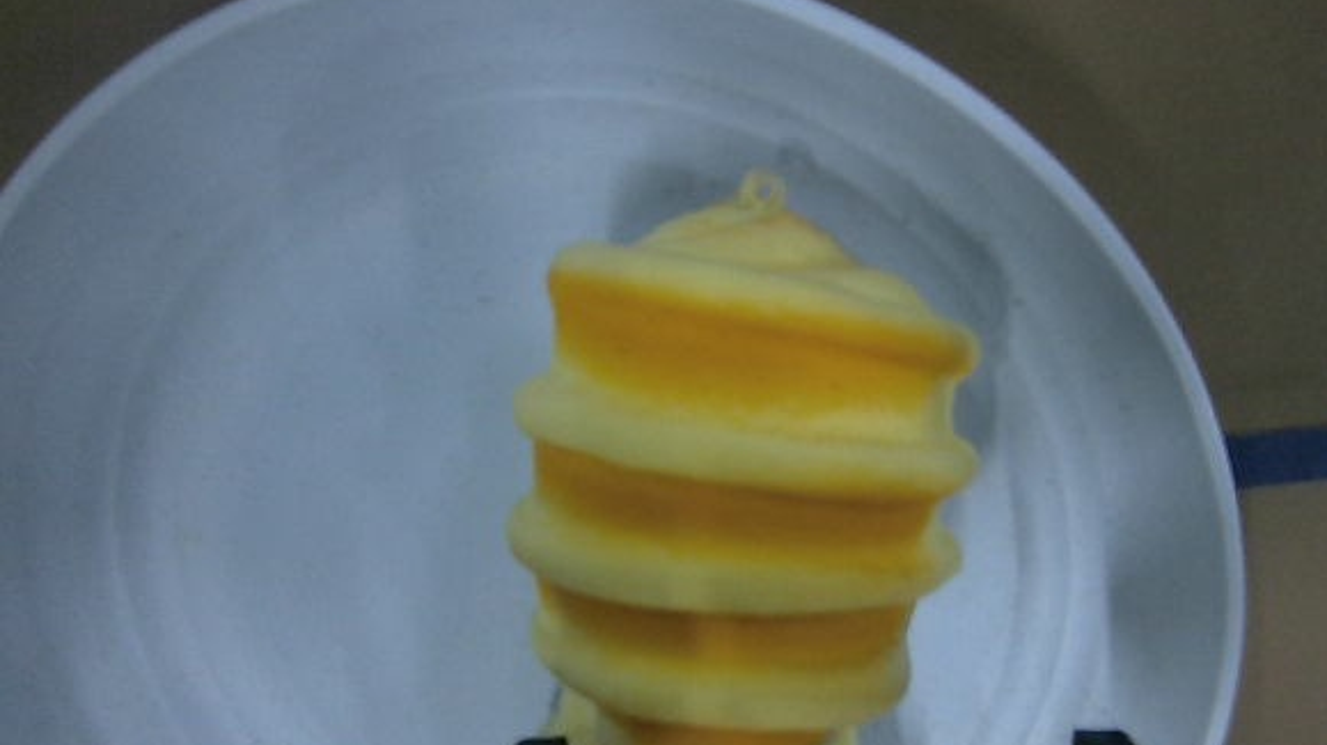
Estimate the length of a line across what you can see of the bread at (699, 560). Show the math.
True span: about 5.9 cm
Opposite edges: (521, 560), (959, 560)
Span in the image = 959 - 521 = 438 px
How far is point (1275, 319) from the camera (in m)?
0.168
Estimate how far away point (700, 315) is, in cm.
12.5
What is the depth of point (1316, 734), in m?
0.189
